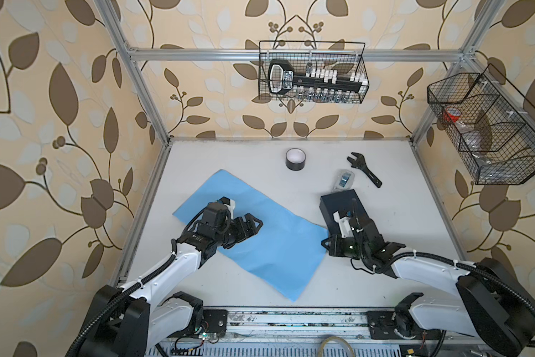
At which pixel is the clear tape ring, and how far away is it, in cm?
(348, 348), 68.0 cm
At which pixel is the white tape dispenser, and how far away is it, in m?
(344, 180), 1.021 m
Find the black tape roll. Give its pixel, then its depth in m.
(295, 157), 1.145 m
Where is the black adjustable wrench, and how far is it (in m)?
(359, 162), 1.127 m
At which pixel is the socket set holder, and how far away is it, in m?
(316, 85), 0.858 m
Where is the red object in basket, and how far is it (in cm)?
(450, 115), 81.4 cm
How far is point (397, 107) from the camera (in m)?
1.13
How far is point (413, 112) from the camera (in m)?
1.14
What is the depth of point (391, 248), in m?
0.66
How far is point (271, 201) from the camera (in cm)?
103.7
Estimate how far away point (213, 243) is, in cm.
65.1
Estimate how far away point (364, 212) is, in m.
0.91
